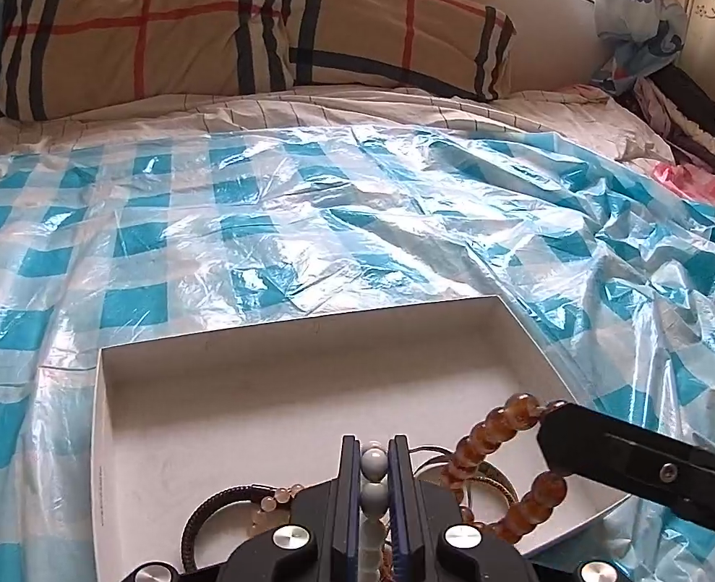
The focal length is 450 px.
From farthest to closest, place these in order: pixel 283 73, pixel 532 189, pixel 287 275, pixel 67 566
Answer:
pixel 283 73 > pixel 532 189 > pixel 287 275 > pixel 67 566

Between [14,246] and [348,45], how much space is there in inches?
29.71

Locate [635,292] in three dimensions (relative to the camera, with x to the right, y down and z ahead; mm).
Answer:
(287, -5, 397)

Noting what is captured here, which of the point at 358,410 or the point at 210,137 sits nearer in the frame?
the point at 358,410

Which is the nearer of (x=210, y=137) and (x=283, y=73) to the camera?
(x=210, y=137)

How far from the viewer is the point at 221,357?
0.902 feet

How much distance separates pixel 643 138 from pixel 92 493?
125.1cm

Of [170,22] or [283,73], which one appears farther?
[283,73]

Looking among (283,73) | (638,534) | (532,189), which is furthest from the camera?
(283,73)

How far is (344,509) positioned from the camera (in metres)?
0.085

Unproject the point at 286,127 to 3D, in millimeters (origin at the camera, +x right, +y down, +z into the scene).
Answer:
(-119, -277, 713)

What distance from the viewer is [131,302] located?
1.092 ft

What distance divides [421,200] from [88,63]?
2.237 ft

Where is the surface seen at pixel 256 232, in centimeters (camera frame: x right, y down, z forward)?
(-10.3, -6.1, 44.5)

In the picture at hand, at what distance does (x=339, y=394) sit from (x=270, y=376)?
0.047m

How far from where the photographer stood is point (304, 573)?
0.223ft

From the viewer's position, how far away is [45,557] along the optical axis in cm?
15.8

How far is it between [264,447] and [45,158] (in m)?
0.615

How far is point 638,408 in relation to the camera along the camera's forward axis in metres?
0.281

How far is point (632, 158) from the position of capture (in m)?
0.868

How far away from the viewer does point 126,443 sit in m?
0.230

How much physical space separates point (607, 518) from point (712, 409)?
6.76 inches

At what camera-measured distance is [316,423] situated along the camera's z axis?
26.5 cm
